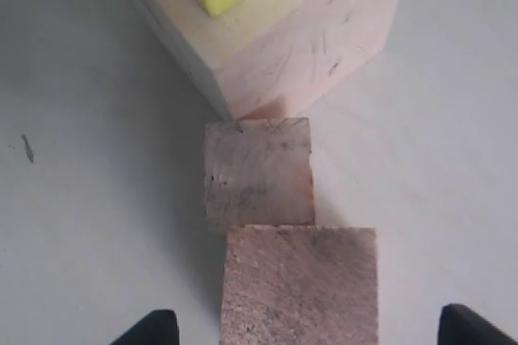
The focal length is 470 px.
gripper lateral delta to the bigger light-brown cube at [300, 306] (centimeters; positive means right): -0.2
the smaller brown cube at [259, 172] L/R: left
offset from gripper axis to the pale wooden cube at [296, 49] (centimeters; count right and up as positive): (-0.3, +6.9)
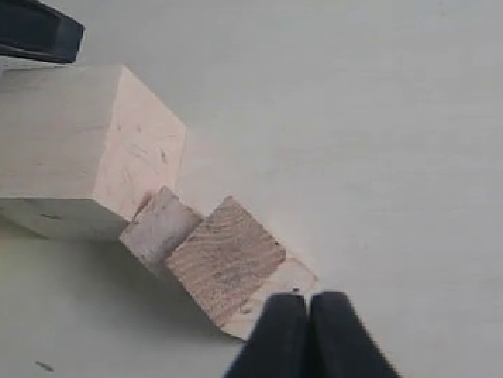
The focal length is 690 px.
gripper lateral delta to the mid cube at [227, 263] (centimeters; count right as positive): -3.5
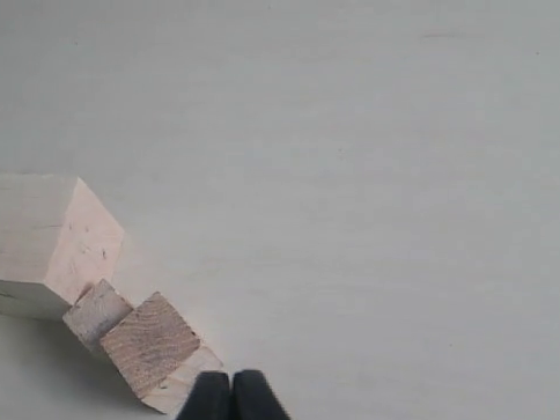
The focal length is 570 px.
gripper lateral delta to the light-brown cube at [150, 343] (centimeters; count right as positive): -4.3
